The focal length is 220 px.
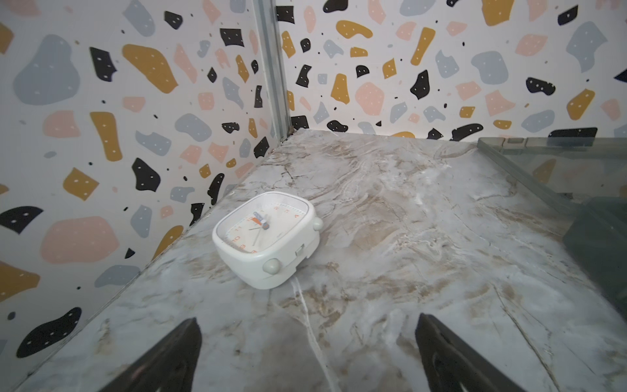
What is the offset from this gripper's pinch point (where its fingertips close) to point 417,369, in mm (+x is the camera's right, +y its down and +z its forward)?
(75, 55, 58)

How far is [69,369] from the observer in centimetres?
17.5

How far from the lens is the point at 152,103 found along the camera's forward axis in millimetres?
286

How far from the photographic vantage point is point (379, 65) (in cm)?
41.1

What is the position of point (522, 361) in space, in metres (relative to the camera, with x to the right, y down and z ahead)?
(0.146, 0.099, 0.150)

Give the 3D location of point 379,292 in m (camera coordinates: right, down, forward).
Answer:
(0.062, 0.072, 0.197)

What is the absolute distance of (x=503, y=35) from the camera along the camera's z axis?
1.082 ft

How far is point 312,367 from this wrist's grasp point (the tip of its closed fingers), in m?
0.088

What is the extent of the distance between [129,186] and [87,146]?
0.186 ft

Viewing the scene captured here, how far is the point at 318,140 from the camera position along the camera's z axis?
45.6 centimetres

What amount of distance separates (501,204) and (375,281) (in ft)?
0.634

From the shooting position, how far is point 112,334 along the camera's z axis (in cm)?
19.3

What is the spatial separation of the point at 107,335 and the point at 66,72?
234mm

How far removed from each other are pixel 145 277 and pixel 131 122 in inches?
6.83

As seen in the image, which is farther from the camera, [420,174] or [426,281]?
[420,174]

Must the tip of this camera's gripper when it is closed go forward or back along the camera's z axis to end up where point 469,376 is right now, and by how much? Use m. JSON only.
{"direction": "back", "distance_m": 0.031}

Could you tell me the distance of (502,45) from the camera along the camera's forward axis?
1.102 feet

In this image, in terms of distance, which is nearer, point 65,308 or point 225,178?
point 65,308

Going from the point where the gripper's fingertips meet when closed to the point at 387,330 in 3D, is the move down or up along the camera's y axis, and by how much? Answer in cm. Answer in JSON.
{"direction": "down", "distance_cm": 4.0}

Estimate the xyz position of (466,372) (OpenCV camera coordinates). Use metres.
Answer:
(0.046, 0.046, 0.064)

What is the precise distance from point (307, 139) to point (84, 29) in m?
0.328

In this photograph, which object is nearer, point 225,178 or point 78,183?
point 78,183

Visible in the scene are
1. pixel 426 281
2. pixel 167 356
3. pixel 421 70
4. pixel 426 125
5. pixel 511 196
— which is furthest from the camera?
pixel 426 125

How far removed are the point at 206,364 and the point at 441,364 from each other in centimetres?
16.6

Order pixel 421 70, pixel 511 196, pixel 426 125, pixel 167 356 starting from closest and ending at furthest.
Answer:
1. pixel 167 356
2. pixel 511 196
3. pixel 421 70
4. pixel 426 125

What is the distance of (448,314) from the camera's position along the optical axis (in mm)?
177

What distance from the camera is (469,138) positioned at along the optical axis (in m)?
0.419
